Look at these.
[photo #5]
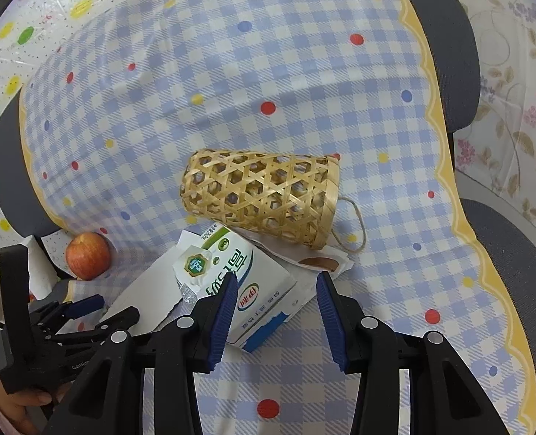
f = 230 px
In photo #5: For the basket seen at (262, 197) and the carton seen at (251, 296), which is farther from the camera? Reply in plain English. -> the basket
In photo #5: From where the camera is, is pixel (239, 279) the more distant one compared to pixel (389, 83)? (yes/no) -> no
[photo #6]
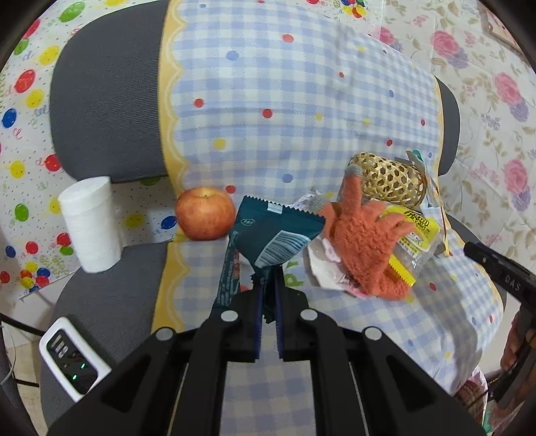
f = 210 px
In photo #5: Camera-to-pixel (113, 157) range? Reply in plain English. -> About 8.4 in from the camera.
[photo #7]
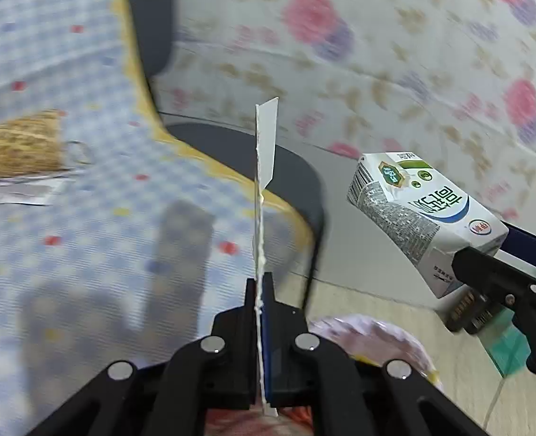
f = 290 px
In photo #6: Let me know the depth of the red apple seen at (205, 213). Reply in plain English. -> It's 9.6 in away.
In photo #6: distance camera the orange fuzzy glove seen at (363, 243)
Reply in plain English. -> The camera is 7.6 in from the orange fuzzy glove seen at (363, 243).
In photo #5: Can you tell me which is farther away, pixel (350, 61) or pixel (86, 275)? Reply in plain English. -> Pixel (86, 275).
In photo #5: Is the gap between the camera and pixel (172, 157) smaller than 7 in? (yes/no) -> no
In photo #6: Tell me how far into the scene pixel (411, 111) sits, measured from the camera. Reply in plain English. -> Looks like 11.6 in.
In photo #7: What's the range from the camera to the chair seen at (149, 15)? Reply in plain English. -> It's about 15.8 in away.
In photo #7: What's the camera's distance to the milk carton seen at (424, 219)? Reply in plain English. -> Looks like 5.9 in.
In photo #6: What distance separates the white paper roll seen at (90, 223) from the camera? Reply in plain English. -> Close to 6.7 in.
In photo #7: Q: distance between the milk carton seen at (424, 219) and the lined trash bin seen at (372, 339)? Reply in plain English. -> About 15.1 in, straight-line.
